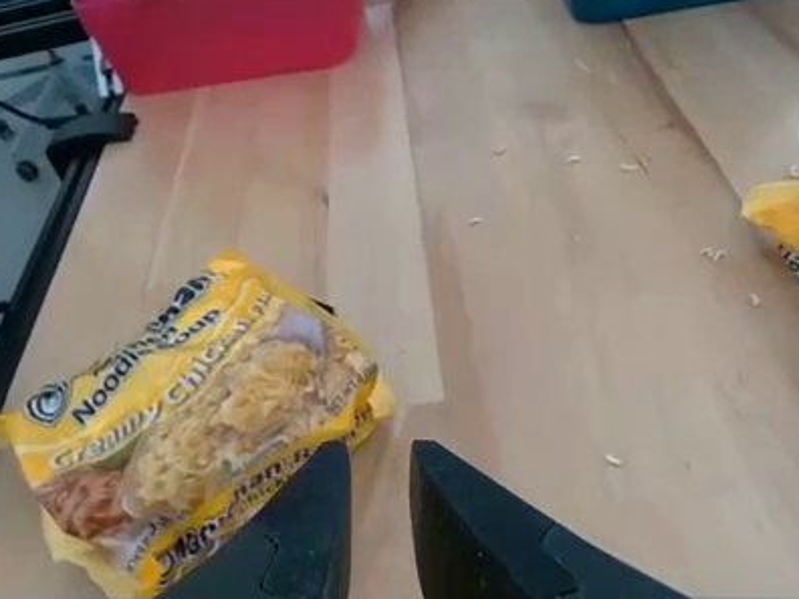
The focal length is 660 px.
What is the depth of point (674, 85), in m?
0.349
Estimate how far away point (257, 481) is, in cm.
21.5
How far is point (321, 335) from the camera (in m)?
0.235
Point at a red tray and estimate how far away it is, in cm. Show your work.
Location: (220, 27)
Opposite edges: (93, 40), (358, 40)
Span in pixels = 358 − 93 = 265 px
Real span ≈ 17.7 cm
Distance from the camera = focal length × real span ÷ span in pixels = 660 × 17.7 ÷ 265 = 44.1 cm
